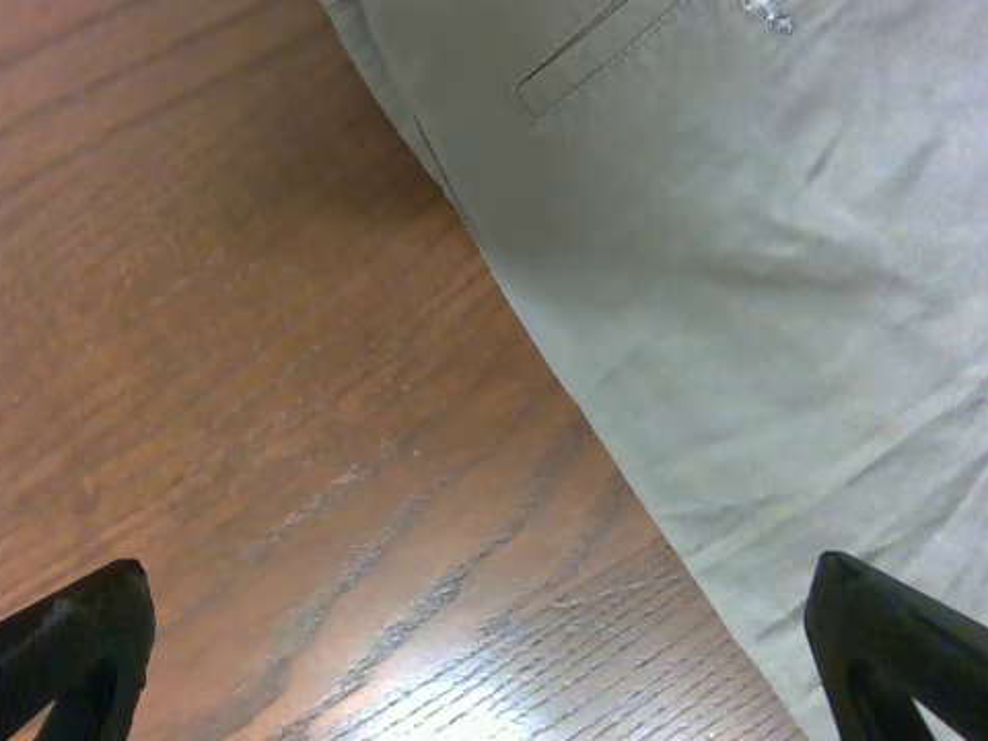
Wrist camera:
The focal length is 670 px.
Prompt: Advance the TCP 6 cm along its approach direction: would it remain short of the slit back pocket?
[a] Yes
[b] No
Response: a

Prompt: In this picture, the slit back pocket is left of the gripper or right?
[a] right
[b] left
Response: a

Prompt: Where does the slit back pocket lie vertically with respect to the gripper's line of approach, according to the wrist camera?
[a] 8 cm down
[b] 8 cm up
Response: b

